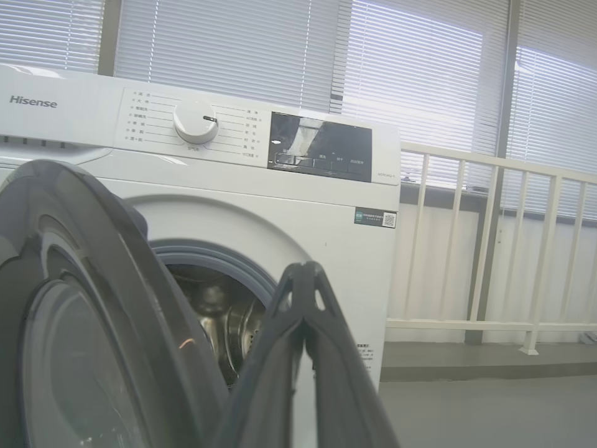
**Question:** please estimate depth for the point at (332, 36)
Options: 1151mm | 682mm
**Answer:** 1151mm

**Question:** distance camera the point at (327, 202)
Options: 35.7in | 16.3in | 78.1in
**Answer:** 16.3in

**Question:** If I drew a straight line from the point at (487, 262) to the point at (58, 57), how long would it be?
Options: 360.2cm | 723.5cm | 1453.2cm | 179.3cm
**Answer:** 179.3cm

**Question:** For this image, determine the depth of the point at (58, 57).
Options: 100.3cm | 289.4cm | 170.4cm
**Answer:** 100.3cm

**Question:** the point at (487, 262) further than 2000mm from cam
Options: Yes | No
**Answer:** No

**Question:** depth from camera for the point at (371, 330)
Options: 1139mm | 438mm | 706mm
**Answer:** 438mm

